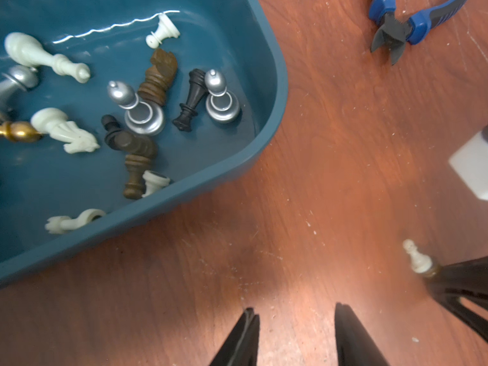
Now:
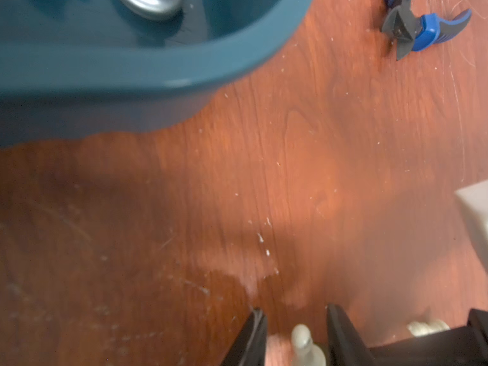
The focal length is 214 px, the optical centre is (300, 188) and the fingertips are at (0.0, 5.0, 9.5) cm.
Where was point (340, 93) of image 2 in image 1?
[348, 110]
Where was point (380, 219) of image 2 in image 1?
[409, 194]
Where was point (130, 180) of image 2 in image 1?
[234, 204]
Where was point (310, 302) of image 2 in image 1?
[353, 260]
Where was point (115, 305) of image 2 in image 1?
[239, 267]
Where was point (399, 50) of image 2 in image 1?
[392, 56]
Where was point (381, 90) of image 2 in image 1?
[386, 91]
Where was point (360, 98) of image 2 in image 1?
[367, 106]
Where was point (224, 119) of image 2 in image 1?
[272, 158]
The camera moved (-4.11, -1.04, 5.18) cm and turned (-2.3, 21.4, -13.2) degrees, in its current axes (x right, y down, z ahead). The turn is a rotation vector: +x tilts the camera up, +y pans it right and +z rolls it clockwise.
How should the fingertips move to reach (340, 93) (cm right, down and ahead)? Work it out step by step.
Same point in image 1: (348, 110)
Lens distortion: small
With the camera's turn undone = (348, 110) rotated by (2.3, -21.4, 13.2) degrees = (285, 106)
Shift in x = 285 - 340 = -55 px
Pixels from centre = 285 - 300 = -15 px
Depth = (focal length · move right - pixels from centre · move ahead) / shift = (214 · (-4.11) - (-15) · 5.18) / (-55) = (-879.54 - (-77.7)) / (-55) = -801.84 / (-55) = 14.6 cm
Right of the camera ≈ 2.7 cm
Down from the camera ≈ -6.1 cm
Offset = (right, down, depth) - fingertips = (2.7, -6.1, 14.6) - (0.0, 5.0, 9.5) = (2.7, -11.1, 5.1) cm
Would closing now pinch that exact spot? no
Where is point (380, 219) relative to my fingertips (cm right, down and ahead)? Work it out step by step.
Same point in image 1: (409, 194)
Lens distortion: small
With the camera's turn undone = (409, 194) rotated by (2.3, -21.4, 13.2) degrees = (319, 199)
Shift in x = 319 - 380 = -61 px
Pixels from centre = 319 - 300 = 19 px
Depth = (focal length · move right - pixels from centre · move ahead) / shift = (214 · (-4.11) - 19 · 5.18) / (-61) = (-879.54 - 98.42) / (-61) = -977.96 / (-61) = 16.0 cm
Right of the camera = (x - centre x) · depth / focal length = (380 - 300) · 16.0 / 214 = 6.0 cm
Down from the camera = (y - centre y) · depth / focal length = (219 - 188) · 16.0 / 214 = 2.3 cm
Offset = (right, down, depth) - fingertips = (6.0, 2.3, 16.0) - (0.0, 5.0, 9.5) = (6.0, -2.7, 6.5) cm
Would closing now pinch that exact spot? no
